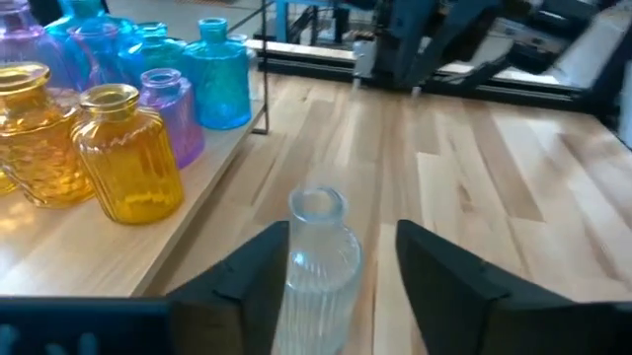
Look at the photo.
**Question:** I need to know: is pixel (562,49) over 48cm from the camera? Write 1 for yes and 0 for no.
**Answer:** 0

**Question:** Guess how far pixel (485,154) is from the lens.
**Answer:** 44.1cm

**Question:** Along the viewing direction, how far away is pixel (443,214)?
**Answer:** 34.4cm

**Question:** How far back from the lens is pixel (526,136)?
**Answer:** 48.8cm

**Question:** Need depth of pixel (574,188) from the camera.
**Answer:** 39.2cm

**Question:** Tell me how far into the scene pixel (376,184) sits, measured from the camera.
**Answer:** 37.7cm

